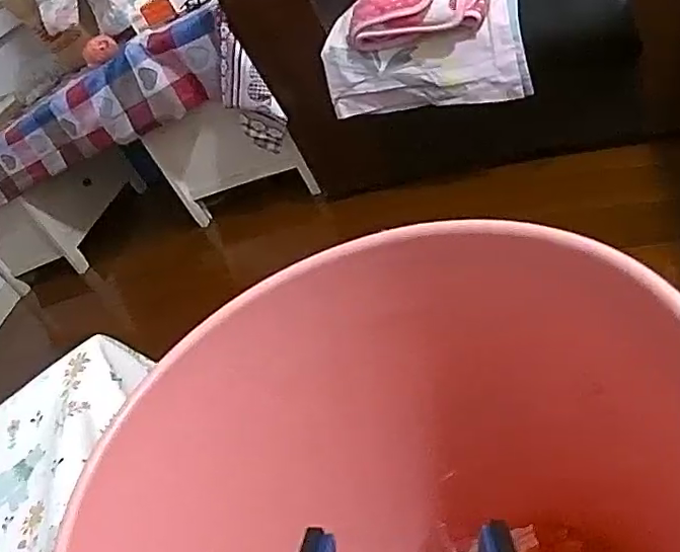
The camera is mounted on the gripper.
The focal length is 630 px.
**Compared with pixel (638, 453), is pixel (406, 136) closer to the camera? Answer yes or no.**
no

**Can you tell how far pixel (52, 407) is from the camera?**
0.331m

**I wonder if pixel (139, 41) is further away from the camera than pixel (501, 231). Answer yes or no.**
yes

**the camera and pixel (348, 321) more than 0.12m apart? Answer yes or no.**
yes

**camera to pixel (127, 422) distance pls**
0.229m

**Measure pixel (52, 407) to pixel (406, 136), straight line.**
1.017m

